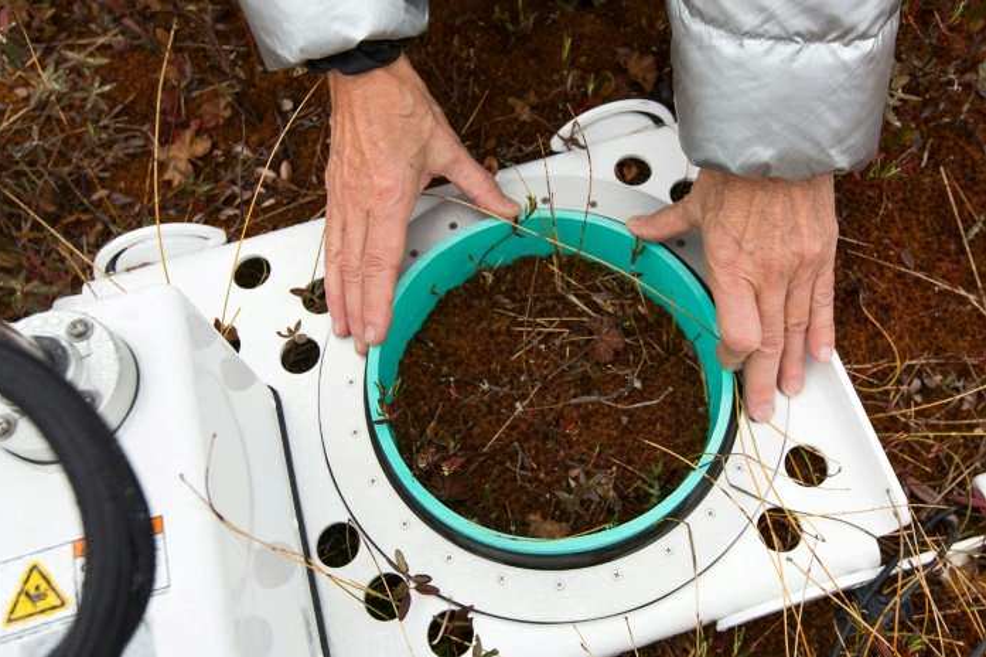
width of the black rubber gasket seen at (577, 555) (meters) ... 0.18
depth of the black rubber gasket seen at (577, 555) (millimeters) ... 607
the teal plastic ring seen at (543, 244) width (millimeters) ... 214
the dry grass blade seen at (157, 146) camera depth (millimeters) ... 806
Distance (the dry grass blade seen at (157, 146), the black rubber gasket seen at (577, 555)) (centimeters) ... 44
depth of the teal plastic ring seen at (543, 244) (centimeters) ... 71
